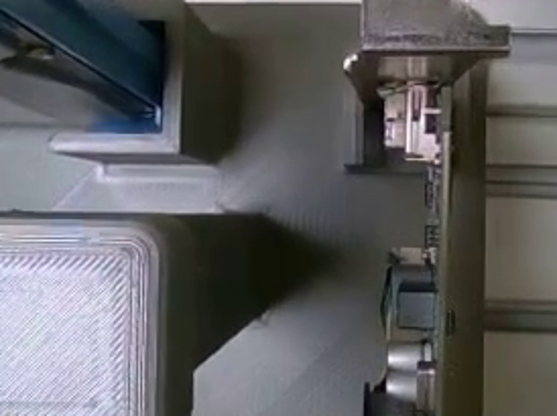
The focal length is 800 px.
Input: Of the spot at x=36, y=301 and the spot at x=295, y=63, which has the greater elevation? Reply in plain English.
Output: The spot at x=36, y=301 is higher.
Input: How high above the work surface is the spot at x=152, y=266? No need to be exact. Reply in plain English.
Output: It's 139 mm up.
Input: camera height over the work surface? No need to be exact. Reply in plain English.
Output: The camera is at 225 mm.
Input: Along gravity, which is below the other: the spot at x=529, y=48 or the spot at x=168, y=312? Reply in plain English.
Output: The spot at x=529, y=48 is lower.
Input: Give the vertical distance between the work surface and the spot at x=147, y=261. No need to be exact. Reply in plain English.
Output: Its height is 139 mm.
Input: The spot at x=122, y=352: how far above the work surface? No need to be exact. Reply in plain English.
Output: Its height is 140 mm.
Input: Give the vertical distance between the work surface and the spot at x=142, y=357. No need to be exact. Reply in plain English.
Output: It's 140 mm up.
